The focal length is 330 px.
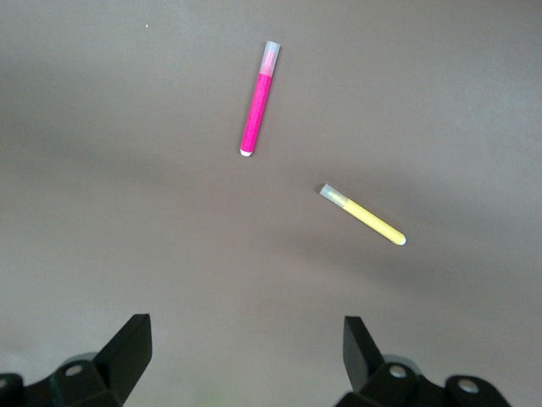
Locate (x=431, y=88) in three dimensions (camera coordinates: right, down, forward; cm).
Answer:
(18.4, -13.5, 37.9)

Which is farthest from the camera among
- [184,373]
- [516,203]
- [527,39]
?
[184,373]

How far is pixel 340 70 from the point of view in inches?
14.89

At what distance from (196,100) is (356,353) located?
353 millimetres

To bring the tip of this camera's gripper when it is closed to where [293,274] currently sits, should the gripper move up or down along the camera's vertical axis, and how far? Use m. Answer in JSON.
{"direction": "down", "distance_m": 0.039}

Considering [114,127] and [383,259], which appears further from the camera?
[383,259]

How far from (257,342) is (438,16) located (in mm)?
492

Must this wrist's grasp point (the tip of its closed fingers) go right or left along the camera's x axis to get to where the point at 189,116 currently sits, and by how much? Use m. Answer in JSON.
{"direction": "left", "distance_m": 0.093}

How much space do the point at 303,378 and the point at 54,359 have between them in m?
0.420

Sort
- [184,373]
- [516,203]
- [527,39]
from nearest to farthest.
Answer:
1. [527,39]
2. [516,203]
3. [184,373]

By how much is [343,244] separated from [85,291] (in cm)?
39.4

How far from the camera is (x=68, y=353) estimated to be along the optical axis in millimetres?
542

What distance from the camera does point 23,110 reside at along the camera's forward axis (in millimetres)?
414

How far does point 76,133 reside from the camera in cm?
42.0

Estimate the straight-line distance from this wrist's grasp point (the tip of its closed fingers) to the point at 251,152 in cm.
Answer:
27.3

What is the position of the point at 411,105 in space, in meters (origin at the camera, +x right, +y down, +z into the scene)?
(0.163, -0.117, 0.386)

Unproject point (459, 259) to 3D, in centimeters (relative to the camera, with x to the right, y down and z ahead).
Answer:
(25.5, 7.5, 44.6)

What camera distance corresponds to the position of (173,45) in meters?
0.379

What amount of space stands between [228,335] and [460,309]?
347mm

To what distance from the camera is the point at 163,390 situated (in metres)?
0.557

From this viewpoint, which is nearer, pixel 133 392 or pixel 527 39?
pixel 527 39

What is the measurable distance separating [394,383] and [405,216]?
36.1 centimetres

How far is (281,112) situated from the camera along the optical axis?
0.397 m

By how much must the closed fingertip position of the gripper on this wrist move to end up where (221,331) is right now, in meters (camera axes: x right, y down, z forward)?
(-0.070, 0.138, 0.345)

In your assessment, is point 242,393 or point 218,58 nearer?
point 218,58

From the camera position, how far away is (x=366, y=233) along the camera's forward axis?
442 millimetres

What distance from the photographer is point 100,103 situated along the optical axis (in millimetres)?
406
